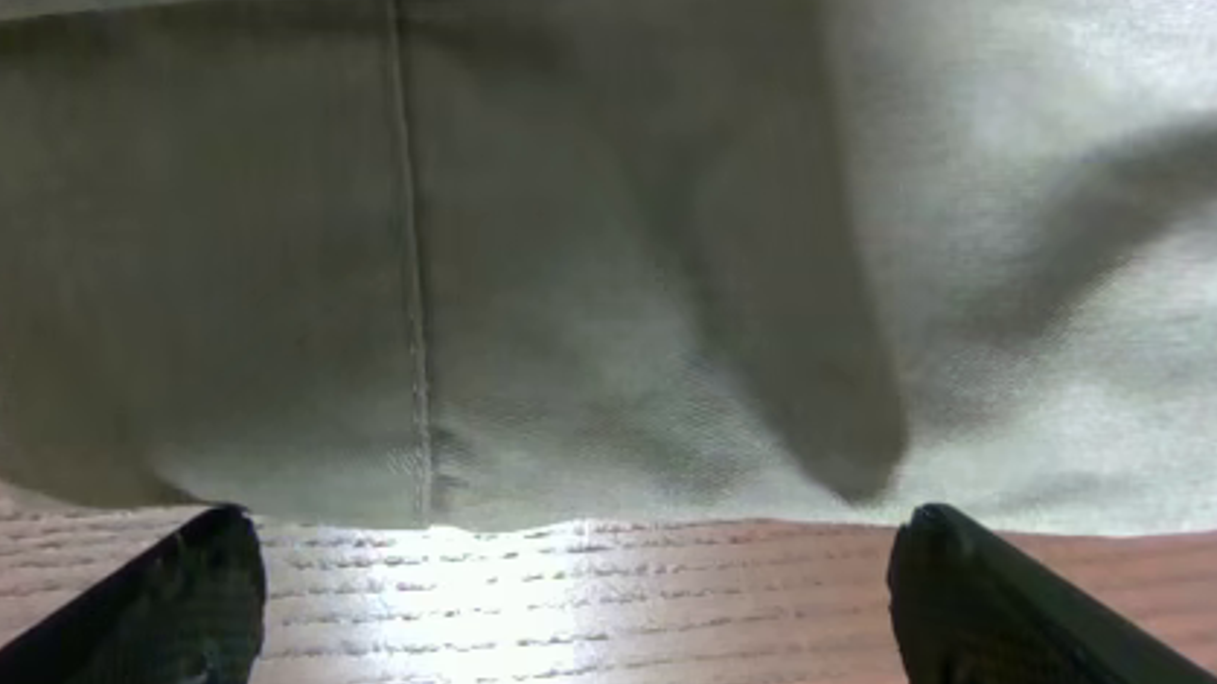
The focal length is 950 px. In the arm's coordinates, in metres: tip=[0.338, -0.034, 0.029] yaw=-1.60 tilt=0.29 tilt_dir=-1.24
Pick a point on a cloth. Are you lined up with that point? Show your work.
Cloth: at (478, 237)
Going straight down, the gripper lands at: (505, 394)
Gap right in the image: about -0.002 m
Gap up in the image: about 0.022 m
Image right, in the arm's axes = (cos(yaw), sin(yaw)) = (cos(-1.60), sin(-1.60)) = (-0.029, -1.000)
Image up, in the arm's axes = (-sin(yaw), cos(yaw)) = (1.000, -0.029)
Move = gap right * image right + gap up * image up = -0.002 * (-0.029, -1.000) + 0.022 * (1.000, -0.029) = (0.022, 0.001) m
Target = tip + move = (0.338, -0.034) + (0.022, 0.001) = (0.360, -0.033) m
Length of the move = sqrt(0.022^2 + 0.001^2) = 0.022 m
Lined up (within 0.02 m)? 0.022 >= 0.02, so no
